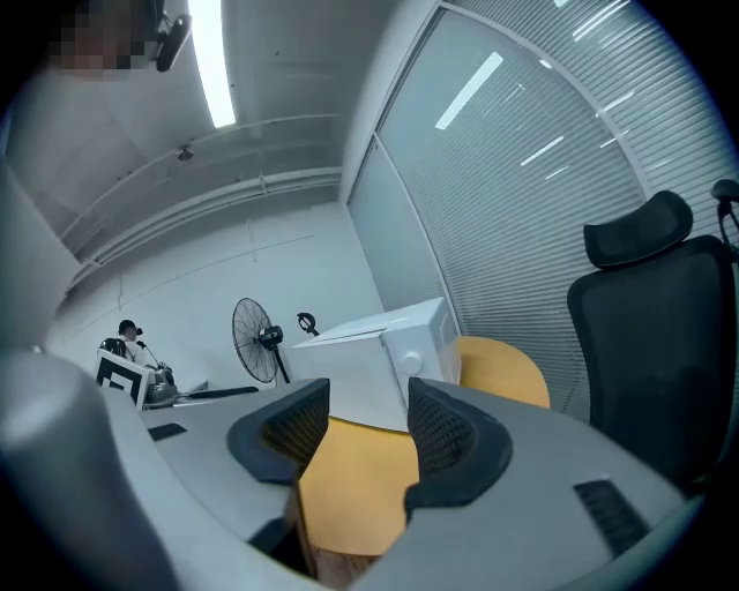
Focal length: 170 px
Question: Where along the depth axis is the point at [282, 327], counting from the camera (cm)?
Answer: Around 197.2 cm

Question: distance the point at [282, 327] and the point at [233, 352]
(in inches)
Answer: Around 27.6 in

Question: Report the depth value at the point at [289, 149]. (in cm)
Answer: Around 208.0 cm

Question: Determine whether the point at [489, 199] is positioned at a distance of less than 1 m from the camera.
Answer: Yes

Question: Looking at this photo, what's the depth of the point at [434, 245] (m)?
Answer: Around 1.098 m

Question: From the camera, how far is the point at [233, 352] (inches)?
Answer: Around 69.3 in

